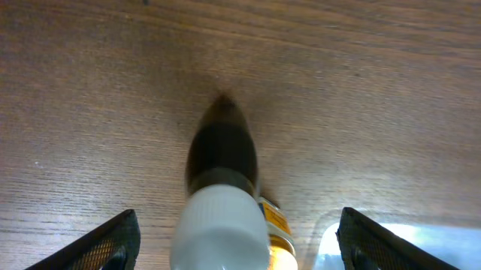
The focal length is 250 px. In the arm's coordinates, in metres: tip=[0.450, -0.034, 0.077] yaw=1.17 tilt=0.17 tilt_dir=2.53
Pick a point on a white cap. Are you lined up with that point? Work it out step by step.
White cap: pixel (221, 237)
Where the gripper would land: (235, 148)
Offset right in the image ≈ -0.005 m
Offset up in the image ≈ 0.015 m (as if seen from straight overhead; perspective puts the point's pixel below the landing spot)
Image right, in the arm's axes = (cos(yaw), sin(yaw)) = (cos(1.17), sin(1.17)) = (0.390, 0.921)
Image up, in the arm's axes = (-sin(yaw), cos(yaw)) = (-0.921, 0.390)
Move = offset right × image right + offset up × image up = -0.005 × (0.390, 0.921) + 0.015 × (-0.921, 0.390) = (-0.016, 0.001) m
Target = tip + move = (0.450, -0.034) + (-0.016, 0.001) = (0.434, -0.033) m
Distance to move = √((-0.016)² + 0.001²) = 0.016 m
Lined up (within 0.02 m)? 0.016 < 0.02, so yes
